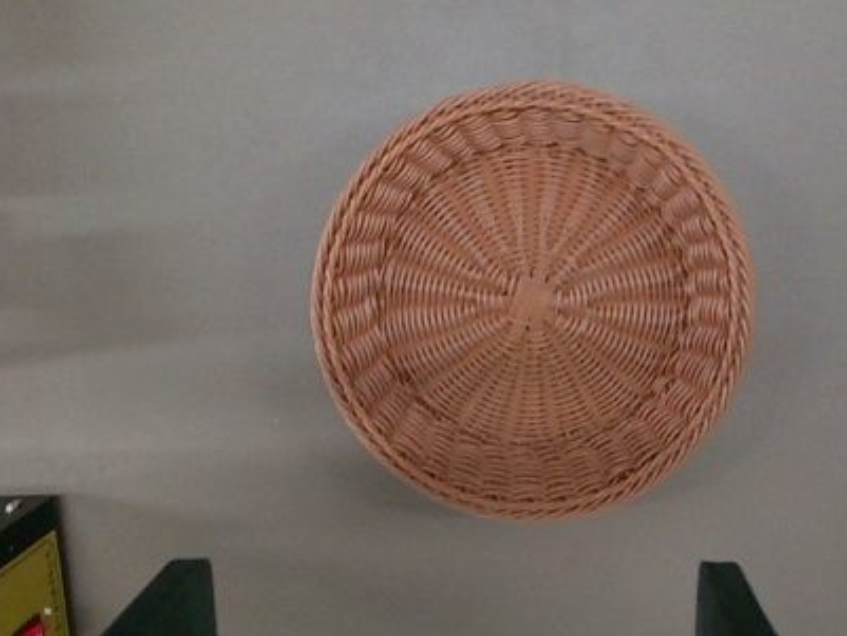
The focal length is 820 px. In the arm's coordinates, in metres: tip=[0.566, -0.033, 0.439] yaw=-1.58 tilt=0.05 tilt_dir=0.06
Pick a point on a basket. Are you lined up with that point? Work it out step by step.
Basket: at (531, 301)
Spot straight below the gripper: (505, 317)
Offset right in the picture: about 0.019 m
Offset up in the picture: about 0.011 m
Picture right, in the arm's axes = (cos(yaw), sin(yaw)) = (cos(-1.58), sin(-1.58)) = (-0.009, -1.000)
Picture up, in the arm's axes = (-sin(yaw), cos(yaw)) = (1.000, -0.009)
Move = offset right * picture right + offset up * picture up = 0.019 * (-0.009, -1.000) + 0.011 * (1.000, -0.009) = (0.011, -0.019) m
New position = tip + move = (0.566, -0.033) + (0.011, -0.019) = (0.577, -0.052) m
Length of the move = sqrt(0.011^2 + (-0.019)^2) = 0.022 m
Lined up (within 0.02 m)? 0.022 >= 0.02, so no
